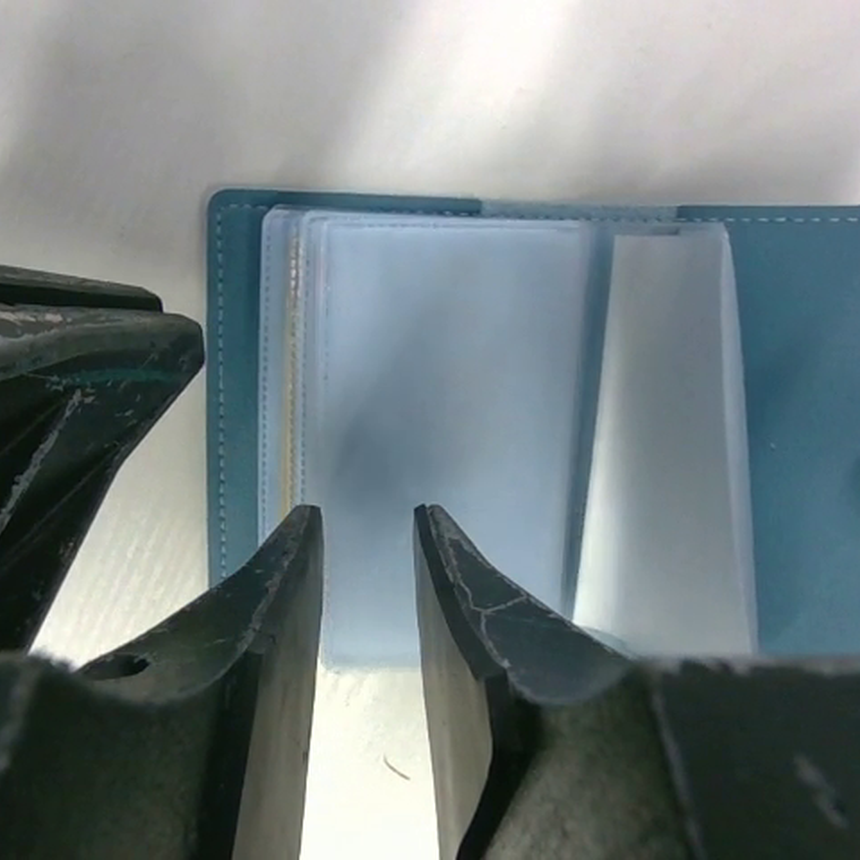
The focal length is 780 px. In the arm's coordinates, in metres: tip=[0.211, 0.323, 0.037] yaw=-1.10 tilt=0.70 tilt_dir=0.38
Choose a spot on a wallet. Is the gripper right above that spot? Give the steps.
Wallet: at (676, 386)
Where the gripper would land: (362, 501)
Error right in the picture ≈ 0.060 m
Error up in the picture ≈ 0.025 m
Picture right, in the arm's axes = (cos(yaw), sin(yaw)) = (cos(-1.10), sin(-1.10)) = (0.454, -0.891)
Picture up, in the arm's axes = (-sin(yaw), cos(yaw)) = (0.891, 0.454)
Move = error right * picture right + error up * picture up = 0.060 * (0.454, -0.891) + 0.025 * (0.891, 0.454) = (0.050, -0.042) m
Goal = tip + move = (0.211, 0.323) + (0.050, -0.042) = (0.261, 0.281) m
Length of the move = sqrt(0.050^2 + (-0.042)^2) = 0.065 m
Lined up (within 0.02 m)? 0.065 >= 0.02, so no
